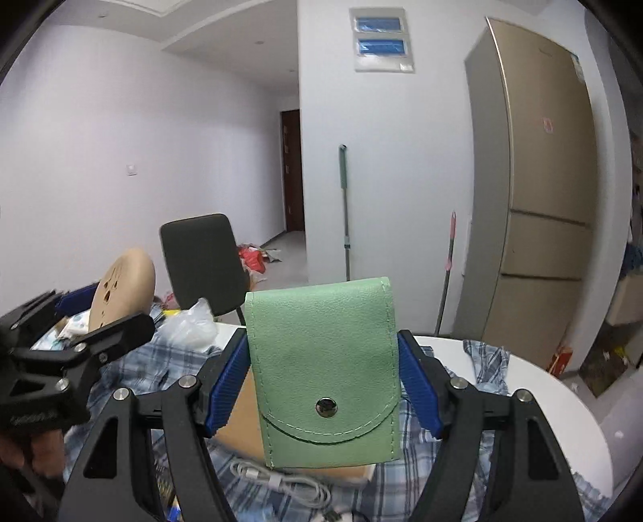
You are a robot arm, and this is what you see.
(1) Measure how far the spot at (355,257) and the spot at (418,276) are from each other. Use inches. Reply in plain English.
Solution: The 3D distance between the spot at (355,257) and the spot at (418,276) comes to 15.3 inches.
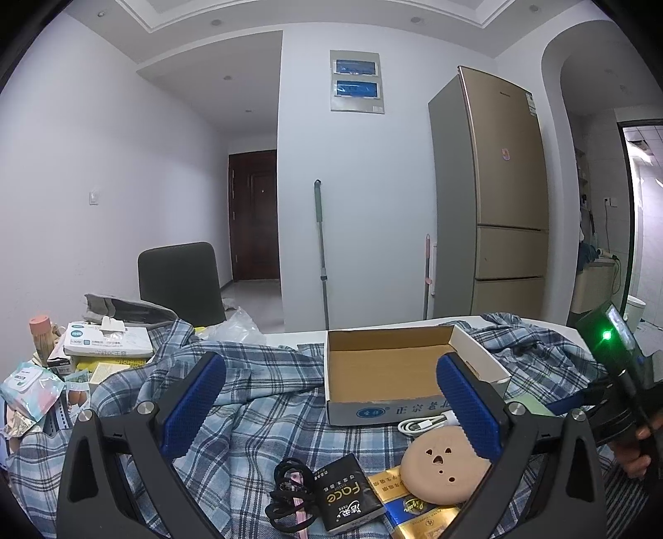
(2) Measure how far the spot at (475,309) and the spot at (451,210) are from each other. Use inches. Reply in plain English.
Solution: The 3D distance between the spot at (475,309) and the spot at (451,210) comes to 21.3 inches.
